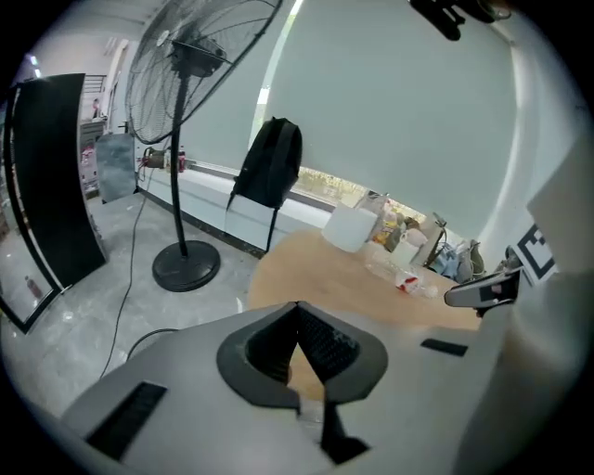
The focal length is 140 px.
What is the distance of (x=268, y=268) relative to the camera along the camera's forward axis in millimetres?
276

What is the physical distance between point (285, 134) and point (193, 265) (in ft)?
2.717

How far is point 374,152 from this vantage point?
0.636m

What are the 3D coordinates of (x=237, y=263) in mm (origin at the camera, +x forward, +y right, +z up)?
(845, -373, -172)

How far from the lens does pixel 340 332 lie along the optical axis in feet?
0.210

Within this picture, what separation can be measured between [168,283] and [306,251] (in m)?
0.709

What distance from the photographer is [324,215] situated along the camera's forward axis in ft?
2.755

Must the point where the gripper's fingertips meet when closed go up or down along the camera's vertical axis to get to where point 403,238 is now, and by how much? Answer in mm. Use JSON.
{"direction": "up", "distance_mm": 44}

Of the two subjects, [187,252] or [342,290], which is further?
[187,252]

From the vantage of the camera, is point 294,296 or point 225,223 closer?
point 294,296

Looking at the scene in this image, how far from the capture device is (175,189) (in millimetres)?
489

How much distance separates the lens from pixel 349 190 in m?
0.826

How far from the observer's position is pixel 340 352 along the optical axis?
62mm

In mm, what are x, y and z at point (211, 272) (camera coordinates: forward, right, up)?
(689, -464, -200)

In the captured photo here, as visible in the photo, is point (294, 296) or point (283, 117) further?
point (283, 117)

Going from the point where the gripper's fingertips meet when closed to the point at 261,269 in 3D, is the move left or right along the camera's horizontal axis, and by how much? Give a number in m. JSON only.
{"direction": "left", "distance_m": 0.076}

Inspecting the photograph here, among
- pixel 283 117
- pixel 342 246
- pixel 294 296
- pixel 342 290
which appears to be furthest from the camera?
pixel 283 117

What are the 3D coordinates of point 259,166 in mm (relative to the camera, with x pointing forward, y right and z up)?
(691, -194, 370)

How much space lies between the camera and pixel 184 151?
937 mm

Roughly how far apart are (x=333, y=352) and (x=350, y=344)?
17 millimetres

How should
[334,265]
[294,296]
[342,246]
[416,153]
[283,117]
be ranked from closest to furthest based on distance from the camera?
1. [294,296]
2. [334,265]
3. [342,246]
4. [416,153]
5. [283,117]

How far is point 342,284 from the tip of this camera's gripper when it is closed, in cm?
20.6

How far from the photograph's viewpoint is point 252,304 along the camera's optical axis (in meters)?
0.200

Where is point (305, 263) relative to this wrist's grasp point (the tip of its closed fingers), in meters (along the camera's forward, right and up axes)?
(0.209, 0.015, -0.011)

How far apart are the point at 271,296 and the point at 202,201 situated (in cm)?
95.1

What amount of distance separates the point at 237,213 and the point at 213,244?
326 millimetres

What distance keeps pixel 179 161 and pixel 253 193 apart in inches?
35.79
